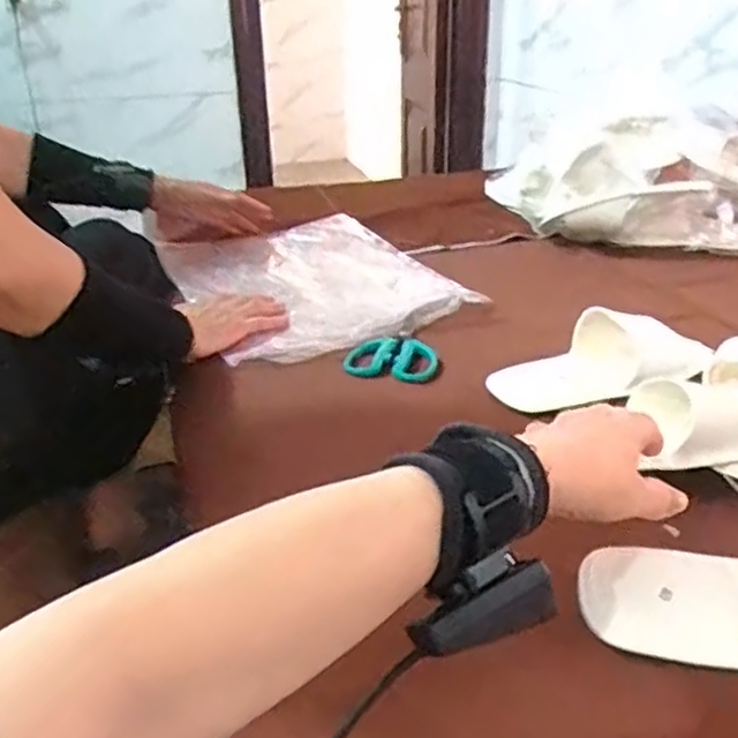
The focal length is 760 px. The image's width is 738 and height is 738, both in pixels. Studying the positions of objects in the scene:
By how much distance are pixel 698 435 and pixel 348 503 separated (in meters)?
0.344

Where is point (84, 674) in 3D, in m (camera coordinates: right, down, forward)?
(-0.086, 0.093, 0.231)

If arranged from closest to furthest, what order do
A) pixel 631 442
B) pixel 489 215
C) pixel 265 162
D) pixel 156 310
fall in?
pixel 631 442, pixel 156 310, pixel 489 215, pixel 265 162

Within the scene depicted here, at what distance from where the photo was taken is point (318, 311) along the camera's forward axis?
892mm

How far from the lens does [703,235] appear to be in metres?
1.078

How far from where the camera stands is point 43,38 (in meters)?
2.082

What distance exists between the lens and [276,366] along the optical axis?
0.770m

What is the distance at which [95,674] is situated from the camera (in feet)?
0.764

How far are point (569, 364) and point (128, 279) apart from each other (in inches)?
22.13

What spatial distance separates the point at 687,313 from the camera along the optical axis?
0.883 metres

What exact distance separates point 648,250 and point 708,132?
20.4 cm

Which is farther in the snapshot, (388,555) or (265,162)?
(265,162)

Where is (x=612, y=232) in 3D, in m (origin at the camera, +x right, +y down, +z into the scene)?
(0.338, -0.190, 1.059)

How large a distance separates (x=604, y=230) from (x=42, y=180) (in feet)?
2.440

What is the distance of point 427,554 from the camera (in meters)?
0.326

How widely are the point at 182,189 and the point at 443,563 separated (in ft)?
2.837

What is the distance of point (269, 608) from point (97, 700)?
6.2 centimetres

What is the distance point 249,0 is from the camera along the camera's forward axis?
2288 millimetres

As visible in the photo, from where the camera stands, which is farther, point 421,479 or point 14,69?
point 14,69

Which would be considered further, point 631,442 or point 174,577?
point 631,442

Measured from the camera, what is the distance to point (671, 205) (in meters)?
1.069

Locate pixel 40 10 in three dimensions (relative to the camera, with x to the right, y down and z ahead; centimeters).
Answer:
(-86.1, -93.9, 200.1)

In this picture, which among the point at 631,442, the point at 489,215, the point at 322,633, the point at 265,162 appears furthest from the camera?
the point at 265,162
